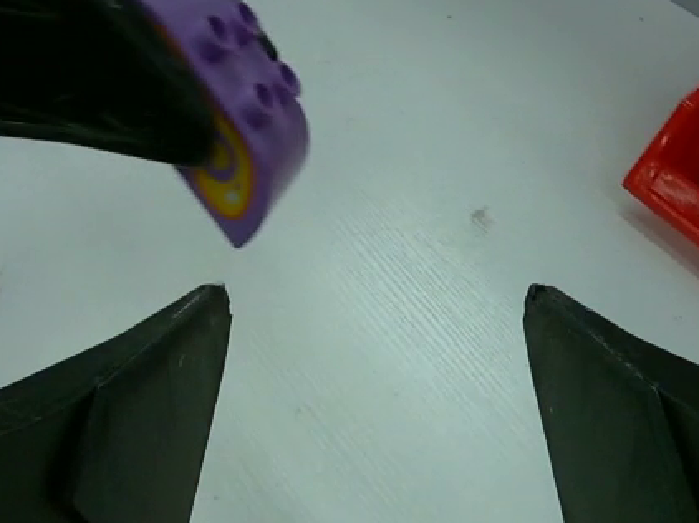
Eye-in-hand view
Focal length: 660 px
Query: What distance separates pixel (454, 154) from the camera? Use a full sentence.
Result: The camera sees pixel (454, 154) at a depth of 47.8 centimetres.
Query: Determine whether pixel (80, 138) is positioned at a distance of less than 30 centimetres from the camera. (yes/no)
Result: yes
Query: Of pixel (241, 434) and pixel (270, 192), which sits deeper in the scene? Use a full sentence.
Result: When pixel (241, 434) and pixel (270, 192) are compared by camera distance, the farther is pixel (241, 434).
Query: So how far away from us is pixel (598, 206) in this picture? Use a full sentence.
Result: The camera sees pixel (598, 206) at a depth of 44.3 centimetres.
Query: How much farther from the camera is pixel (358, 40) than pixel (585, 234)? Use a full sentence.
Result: With pixel (585, 234) set to zero depth, pixel (358, 40) sits at 10.5 centimetres.
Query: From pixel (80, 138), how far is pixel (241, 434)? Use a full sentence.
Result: distance from pixel (80, 138) to pixel (241, 434) is roughly 31.5 centimetres
